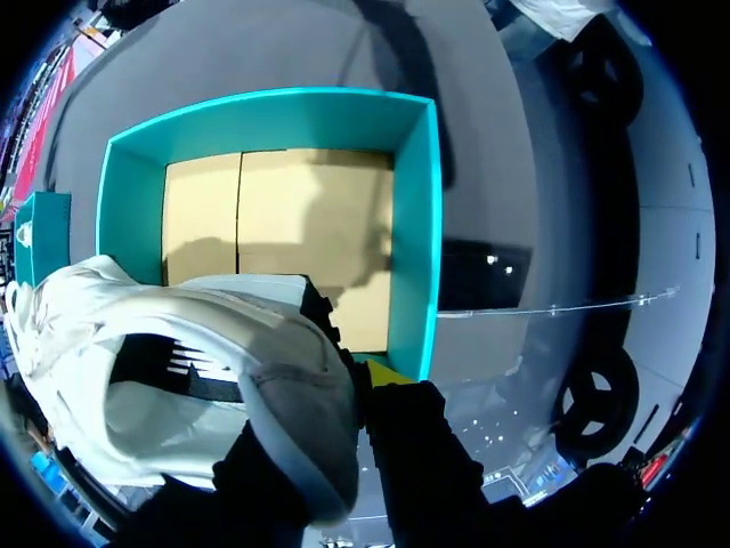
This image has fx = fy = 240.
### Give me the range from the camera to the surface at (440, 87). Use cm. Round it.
approximately 30 centimetres

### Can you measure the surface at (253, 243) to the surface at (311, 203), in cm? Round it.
approximately 10 centimetres

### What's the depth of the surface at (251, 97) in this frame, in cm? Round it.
approximately 15 centimetres

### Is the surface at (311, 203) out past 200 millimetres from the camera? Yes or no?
yes

